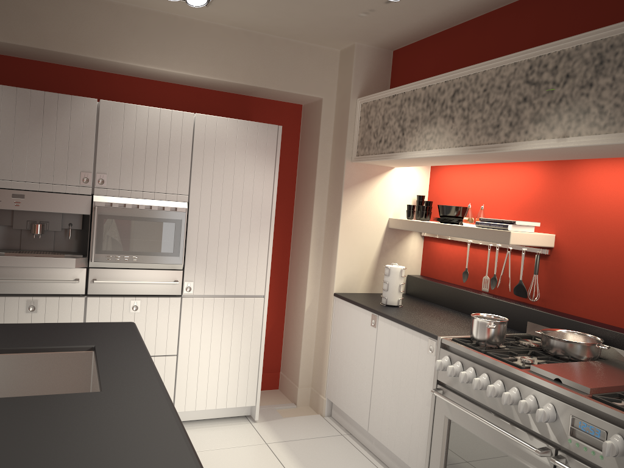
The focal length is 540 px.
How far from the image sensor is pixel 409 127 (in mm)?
3632

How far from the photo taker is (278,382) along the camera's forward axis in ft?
16.3

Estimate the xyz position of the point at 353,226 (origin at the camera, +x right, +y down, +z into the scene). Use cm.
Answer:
(33, -3, 438)

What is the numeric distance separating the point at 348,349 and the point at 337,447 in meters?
0.70

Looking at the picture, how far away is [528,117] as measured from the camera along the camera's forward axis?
8.83ft

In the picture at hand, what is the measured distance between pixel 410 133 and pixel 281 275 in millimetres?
1913

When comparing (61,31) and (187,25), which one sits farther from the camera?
(187,25)

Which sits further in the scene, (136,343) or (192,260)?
(192,260)

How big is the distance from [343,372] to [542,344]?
1661 millimetres

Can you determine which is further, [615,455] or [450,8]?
[450,8]

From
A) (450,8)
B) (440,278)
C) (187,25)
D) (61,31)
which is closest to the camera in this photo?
(450,8)

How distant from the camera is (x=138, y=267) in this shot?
368cm

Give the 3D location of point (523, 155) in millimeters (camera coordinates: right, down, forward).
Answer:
(1136, -406, 2900)

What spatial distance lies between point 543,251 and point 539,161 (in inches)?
23.6

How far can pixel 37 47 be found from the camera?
360 cm

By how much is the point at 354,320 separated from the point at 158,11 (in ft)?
8.76

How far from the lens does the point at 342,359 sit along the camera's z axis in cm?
418

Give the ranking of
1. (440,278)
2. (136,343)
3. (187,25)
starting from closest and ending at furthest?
(136,343) < (187,25) < (440,278)

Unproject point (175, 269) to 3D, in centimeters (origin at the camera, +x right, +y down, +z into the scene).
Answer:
(-97, 27, 382)

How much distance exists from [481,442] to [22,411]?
7.14 ft

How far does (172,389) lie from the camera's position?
385 cm

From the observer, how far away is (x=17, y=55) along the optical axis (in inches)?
152

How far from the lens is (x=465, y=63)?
3.58 m
